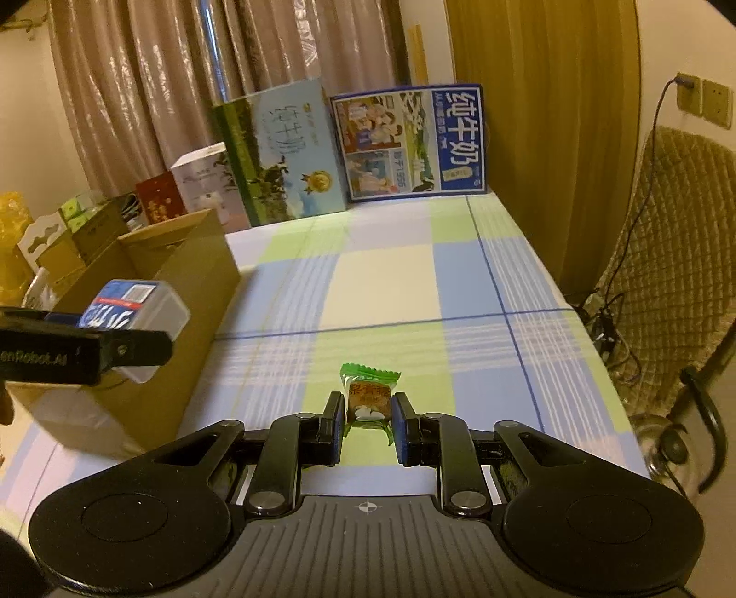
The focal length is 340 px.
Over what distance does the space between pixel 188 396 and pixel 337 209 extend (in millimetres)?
456

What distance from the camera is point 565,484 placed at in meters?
0.06

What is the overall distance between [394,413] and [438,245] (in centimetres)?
43.3

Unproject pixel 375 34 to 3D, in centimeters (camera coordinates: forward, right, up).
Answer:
(107.4, 3.8, 118.6)

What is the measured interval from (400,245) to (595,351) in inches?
12.87

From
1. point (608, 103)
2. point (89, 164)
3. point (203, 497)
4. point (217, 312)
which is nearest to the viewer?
point (203, 497)

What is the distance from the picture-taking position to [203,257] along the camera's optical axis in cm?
42.0

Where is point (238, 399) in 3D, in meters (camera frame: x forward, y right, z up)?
(0.351, -0.138, -0.087)

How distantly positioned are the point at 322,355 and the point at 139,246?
390 mm

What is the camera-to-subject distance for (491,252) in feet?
1.57

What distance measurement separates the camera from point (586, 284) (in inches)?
35.36

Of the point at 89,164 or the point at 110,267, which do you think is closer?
the point at 110,267

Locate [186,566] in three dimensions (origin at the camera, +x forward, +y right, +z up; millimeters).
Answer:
(36, -27, -37)

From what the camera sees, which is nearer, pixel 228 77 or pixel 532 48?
pixel 532 48

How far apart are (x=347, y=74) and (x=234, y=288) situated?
123.9 centimetres

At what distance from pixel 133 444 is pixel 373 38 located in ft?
5.12

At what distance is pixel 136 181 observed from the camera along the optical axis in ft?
4.87

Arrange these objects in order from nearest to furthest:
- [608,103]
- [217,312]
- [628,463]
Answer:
[628,463], [217,312], [608,103]

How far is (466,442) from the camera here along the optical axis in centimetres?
7.9

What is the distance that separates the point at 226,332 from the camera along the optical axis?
0.44 meters

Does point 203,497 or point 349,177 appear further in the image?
point 349,177

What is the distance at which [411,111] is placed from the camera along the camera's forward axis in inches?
21.49

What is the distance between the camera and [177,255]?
0.36 metres
